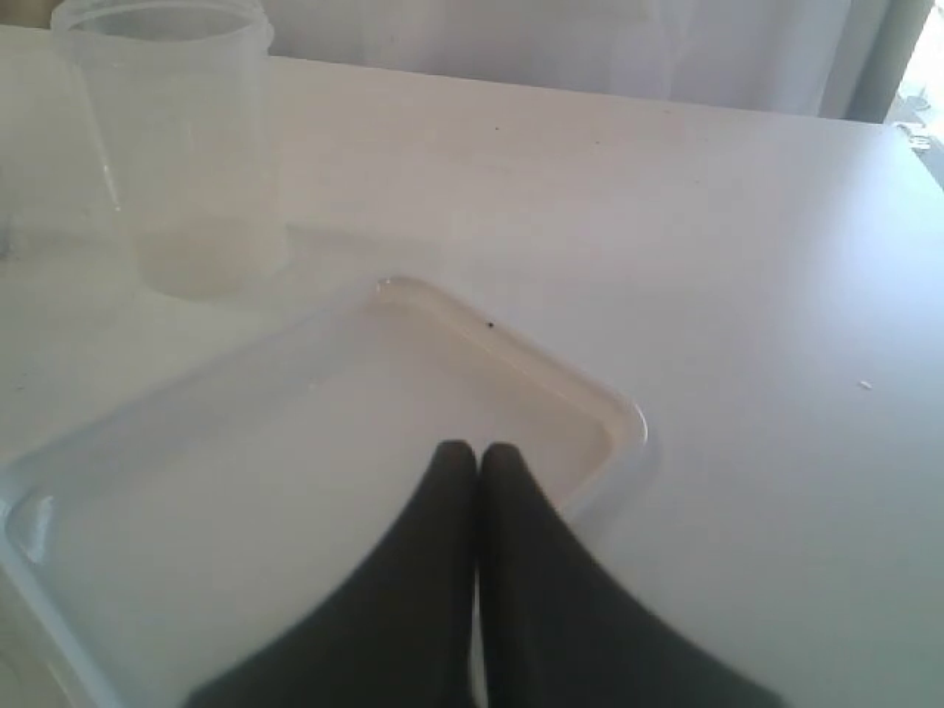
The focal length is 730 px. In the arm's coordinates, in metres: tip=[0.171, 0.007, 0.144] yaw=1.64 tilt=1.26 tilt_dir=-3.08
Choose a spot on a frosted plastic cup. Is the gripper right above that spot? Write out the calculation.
Frosted plastic cup: pixel (171, 73)
Going straight down, the gripper lands: below the image
Gap right in the image ≈ -0.124 m
Gap up in the image ≈ 0.226 m
Image right, in the arm's axes = (cos(yaw), sin(yaw)) = (cos(1.64), sin(1.64)) = (-0.069, 0.998)
Image up, in the arm's axes = (-sin(yaw), cos(yaw)) = (-0.998, -0.069)
Move = gap right × image right + gap up × image up = -0.124 × (-0.069, 0.998) + 0.226 × (-0.998, -0.069) = (-0.217, -0.139) m
New position = tip + move = (0.171, 0.007) + (-0.217, -0.139) = (-0.046, -0.132) m
Length of the move = √((-0.217)² + (-0.139)²) = 0.258 m
Lined up (within 0.02 m)? 0.258 ≥ 0.02, so no
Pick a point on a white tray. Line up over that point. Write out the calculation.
White tray: pixel (179, 530)
Going straight down, the gripper lands: below the image
Gap right in the image ≈ -0.101 m
Gap up in the image ≈ 0.089 m
Image right, in the arm's axes = (cos(yaw), sin(yaw)) = (cos(1.64), sin(1.64)) = (-0.069, 0.998)
Image up, in the arm's axes = (-sin(yaw), cos(yaw)) = (-0.998, -0.069)
Move = gap right × image right + gap up × image up = -0.101 × (-0.069, 0.998) + 0.089 × (-0.998, -0.069) = (-0.082, -0.107) m
New position = tip + move = (0.171, 0.007) + (-0.082, -0.107) = (0.089, -0.100) m
Length of the move = √((-0.082)² + (-0.107)²) = 0.135 m
Already lined up (within 0.02 m)? 0.135 ≥ 0.02, so no
